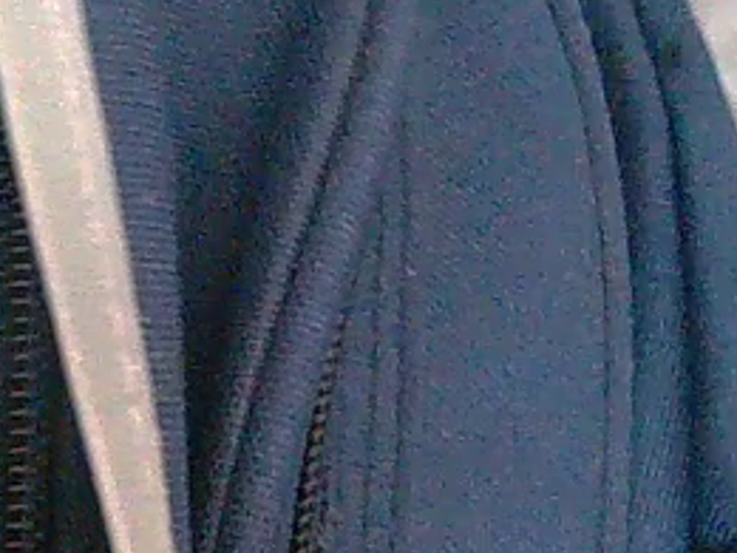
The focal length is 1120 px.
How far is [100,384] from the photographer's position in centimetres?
7.8

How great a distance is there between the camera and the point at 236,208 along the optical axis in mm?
108

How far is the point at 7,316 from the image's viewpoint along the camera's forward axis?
0.107 metres

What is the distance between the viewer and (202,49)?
11.3 cm

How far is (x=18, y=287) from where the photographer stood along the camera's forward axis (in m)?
0.109

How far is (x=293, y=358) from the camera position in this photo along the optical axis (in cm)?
10.0

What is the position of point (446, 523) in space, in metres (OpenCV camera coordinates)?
(0.008, 0.025, 0.114)

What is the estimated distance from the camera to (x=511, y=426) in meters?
0.122

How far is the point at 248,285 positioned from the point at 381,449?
2.2 centimetres

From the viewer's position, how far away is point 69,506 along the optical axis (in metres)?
0.101

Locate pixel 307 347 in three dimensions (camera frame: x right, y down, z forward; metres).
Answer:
(-0.006, 0.006, 0.101)

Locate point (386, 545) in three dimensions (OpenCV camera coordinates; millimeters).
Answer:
(2, 26, 108)

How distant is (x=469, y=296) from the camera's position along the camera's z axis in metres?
0.124
